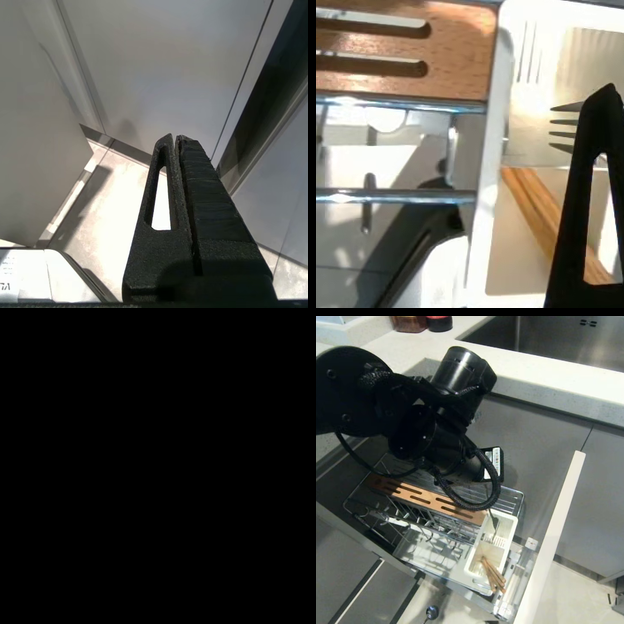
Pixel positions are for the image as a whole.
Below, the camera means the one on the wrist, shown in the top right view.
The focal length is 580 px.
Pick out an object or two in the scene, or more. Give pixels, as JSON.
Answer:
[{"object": "white caddy", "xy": [505, 73]}]

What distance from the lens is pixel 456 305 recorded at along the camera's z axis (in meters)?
0.705

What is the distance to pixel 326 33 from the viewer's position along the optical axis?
0.850 feet

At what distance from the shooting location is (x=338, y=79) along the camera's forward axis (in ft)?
0.879

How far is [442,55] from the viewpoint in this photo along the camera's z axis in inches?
10.64
